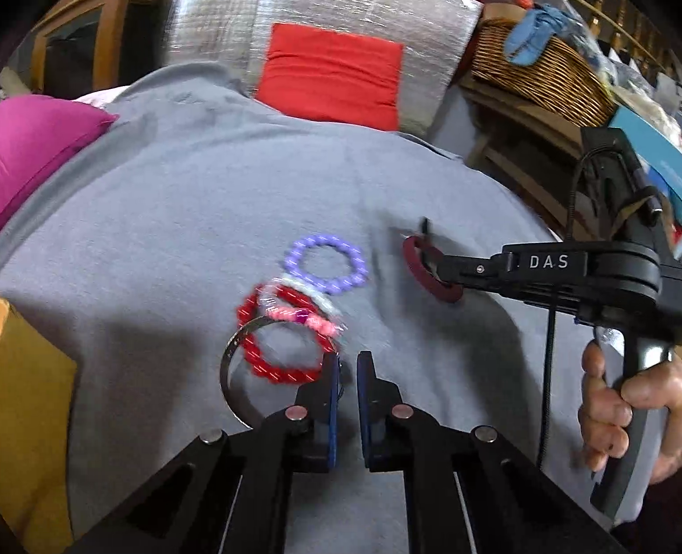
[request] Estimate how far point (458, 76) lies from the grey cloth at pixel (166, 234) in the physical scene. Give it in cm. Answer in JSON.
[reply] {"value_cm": 104.5}
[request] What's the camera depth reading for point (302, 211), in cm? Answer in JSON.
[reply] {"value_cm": 23.6}
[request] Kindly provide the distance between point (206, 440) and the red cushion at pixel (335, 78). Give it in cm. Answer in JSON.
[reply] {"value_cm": 78.9}
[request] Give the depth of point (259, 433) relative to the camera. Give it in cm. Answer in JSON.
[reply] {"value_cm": 6.7}
